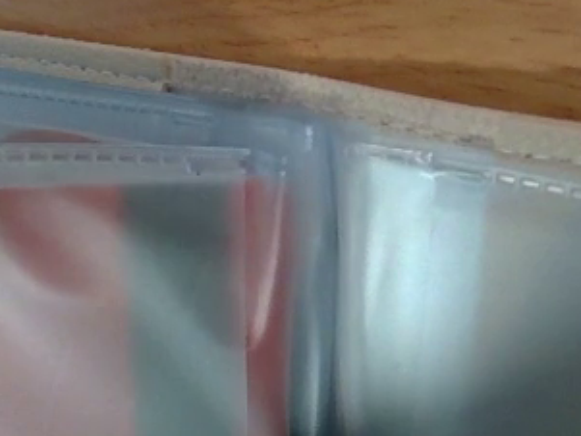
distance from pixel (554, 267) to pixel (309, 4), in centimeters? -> 3.6 cm
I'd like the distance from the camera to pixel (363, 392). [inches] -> 3.4 in
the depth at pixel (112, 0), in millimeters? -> 97 mm
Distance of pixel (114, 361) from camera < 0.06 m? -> nope
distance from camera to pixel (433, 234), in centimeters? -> 7.5 cm
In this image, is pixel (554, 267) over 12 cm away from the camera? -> nope
